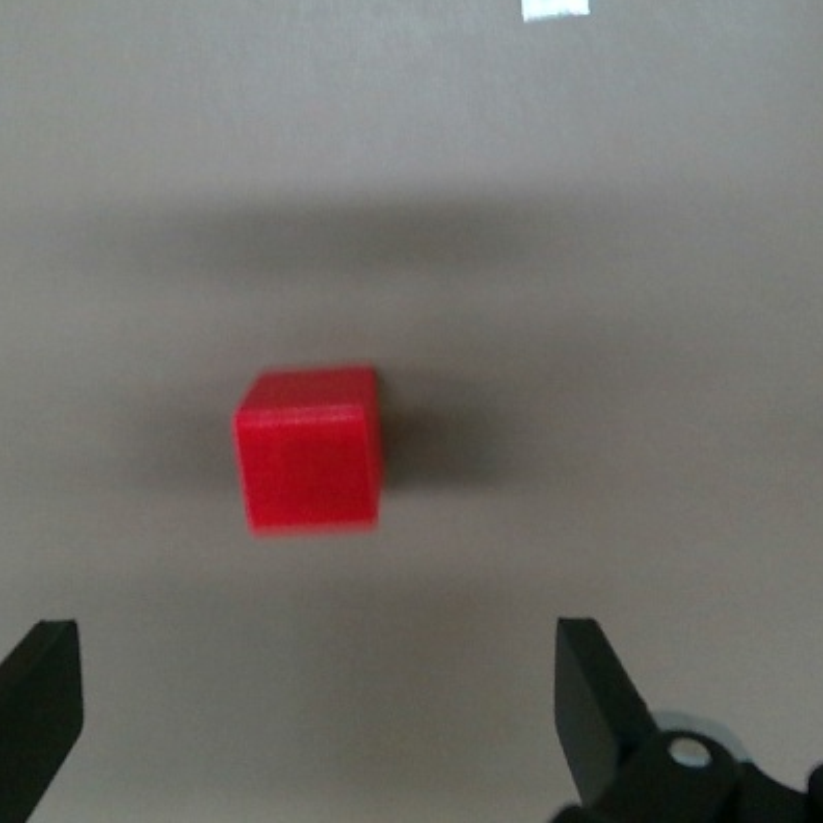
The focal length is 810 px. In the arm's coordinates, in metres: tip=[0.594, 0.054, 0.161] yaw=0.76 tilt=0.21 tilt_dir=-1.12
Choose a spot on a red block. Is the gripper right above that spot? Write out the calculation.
Red block: at (306, 422)
Where the gripper would land: (364, 403)
Offset right in the picture: about -0.020 m
Offset up in the picture: about -0.003 m
Picture right, in the arm's axes = (cos(yaw), sin(yaw)) = (cos(0.76), sin(0.76)) = (0.725, 0.689)
Picture up, in the arm's axes = (-sin(yaw), cos(yaw)) = (-0.689, 0.725)
Move = offset right * picture right + offset up * picture up = -0.020 * (0.725, 0.689) + (-0.003) * (-0.689, 0.725) = (-0.012, -0.016) m
Goal = tip + move = (0.594, 0.054) + (-0.012, -0.016) = (0.582, 0.038) m
Length of the move = sqrt((-0.012)^2 + (-0.016)^2) = 0.02000 m
Lined up (within 0.02 m)? 0.02000 >= 0.02, so no
